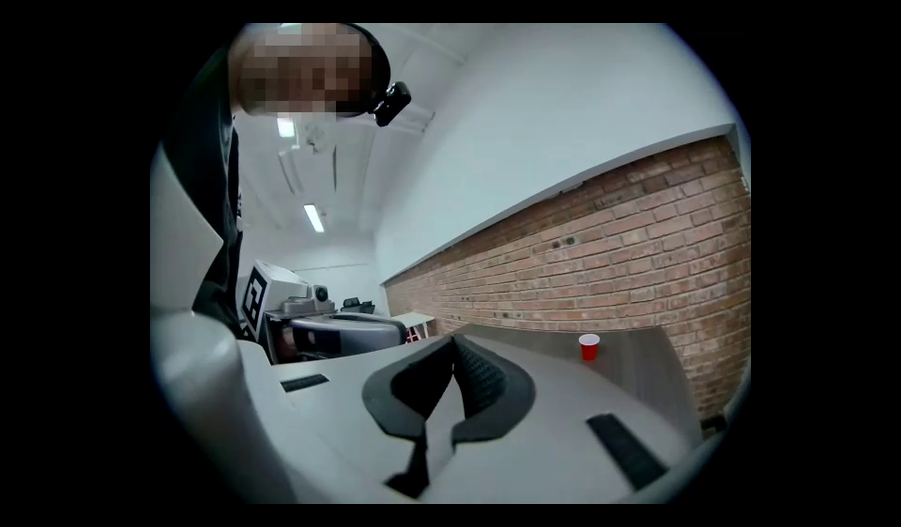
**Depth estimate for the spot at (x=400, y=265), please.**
208.6 cm

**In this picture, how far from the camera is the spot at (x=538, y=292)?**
70.1 cm

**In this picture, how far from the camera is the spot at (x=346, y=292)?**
334.6 cm

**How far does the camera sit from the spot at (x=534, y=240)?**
70.4 cm

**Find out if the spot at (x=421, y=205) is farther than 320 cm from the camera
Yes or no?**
no

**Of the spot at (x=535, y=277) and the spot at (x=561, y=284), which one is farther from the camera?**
the spot at (x=535, y=277)

